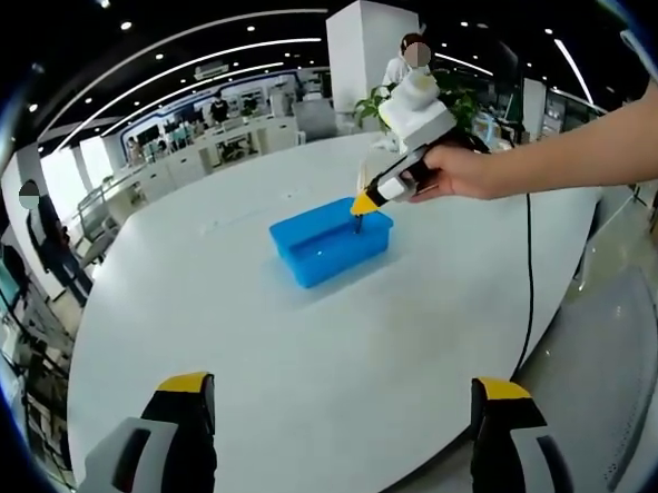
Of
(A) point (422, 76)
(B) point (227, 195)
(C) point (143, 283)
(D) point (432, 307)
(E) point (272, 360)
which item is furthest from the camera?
(B) point (227, 195)

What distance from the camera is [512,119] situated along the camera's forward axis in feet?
3.962

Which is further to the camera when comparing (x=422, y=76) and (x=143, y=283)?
(x=143, y=283)

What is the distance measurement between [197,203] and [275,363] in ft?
2.156

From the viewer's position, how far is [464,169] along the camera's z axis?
0.710 feet

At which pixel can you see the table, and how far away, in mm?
(197, 309), 334 mm

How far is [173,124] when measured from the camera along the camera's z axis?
3.378 meters

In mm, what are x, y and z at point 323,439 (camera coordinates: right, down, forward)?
(-9, 189, 176)

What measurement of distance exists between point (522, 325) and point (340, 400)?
0.262 metres

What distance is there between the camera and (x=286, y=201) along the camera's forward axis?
0.584 meters

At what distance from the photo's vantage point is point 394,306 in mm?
297

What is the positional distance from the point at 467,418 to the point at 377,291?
8.21 inches

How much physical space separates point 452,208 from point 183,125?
15.869ft

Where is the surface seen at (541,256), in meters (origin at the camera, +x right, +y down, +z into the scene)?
(0.413, 0.010, 0.321)

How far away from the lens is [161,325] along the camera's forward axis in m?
0.313

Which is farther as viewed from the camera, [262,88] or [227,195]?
[262,88]

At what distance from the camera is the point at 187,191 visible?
831mm

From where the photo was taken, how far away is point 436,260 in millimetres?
353
